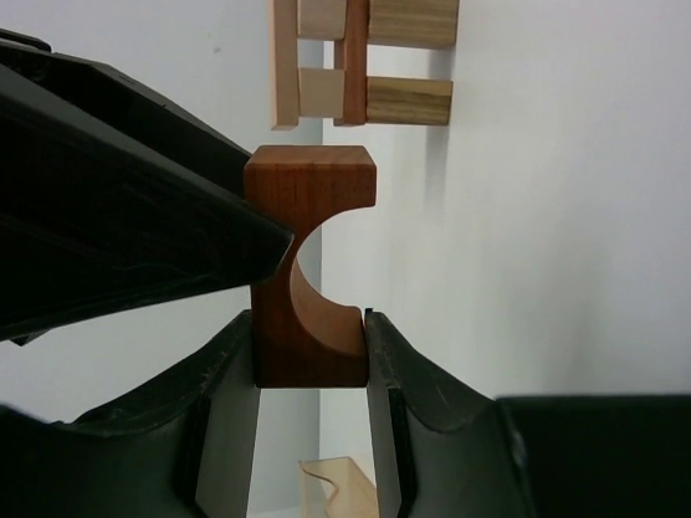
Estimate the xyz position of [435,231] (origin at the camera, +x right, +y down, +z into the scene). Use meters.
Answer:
(0.066, -0.020, 0.359)

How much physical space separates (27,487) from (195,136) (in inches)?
4.47

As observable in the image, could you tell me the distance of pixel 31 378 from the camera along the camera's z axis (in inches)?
27.26

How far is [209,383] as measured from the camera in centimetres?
8.8

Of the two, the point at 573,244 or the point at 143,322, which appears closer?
the point at 573,244

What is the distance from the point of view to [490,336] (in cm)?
29.6

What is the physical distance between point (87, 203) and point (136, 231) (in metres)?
0.011

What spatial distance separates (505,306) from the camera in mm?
280

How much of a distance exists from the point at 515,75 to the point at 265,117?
1.604 feet

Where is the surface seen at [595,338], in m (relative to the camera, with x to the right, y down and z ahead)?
(0.110, 0.035, 0.215)

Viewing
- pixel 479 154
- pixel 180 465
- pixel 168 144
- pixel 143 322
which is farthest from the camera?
pixel 143 322

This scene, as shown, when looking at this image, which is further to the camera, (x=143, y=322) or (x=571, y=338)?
(x=143, y=322)

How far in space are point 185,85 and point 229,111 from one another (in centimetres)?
6.6

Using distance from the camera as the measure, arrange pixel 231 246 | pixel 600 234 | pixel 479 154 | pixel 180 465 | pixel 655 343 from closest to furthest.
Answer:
pixel 180 465, pixel 231 246, pixel 655 343, pixel 600 234, pixel 479 154

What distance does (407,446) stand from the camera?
2.48 inches

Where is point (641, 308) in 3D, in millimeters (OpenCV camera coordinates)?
(116, 20, 192)

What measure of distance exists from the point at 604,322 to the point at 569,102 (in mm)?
101

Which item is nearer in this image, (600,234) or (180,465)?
(180,465)

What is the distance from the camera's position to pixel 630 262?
19.6 cm

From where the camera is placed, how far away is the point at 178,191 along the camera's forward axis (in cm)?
9.6

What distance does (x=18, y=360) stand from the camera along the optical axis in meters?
0.683

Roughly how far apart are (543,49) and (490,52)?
0.049 meters

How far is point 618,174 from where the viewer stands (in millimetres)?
201
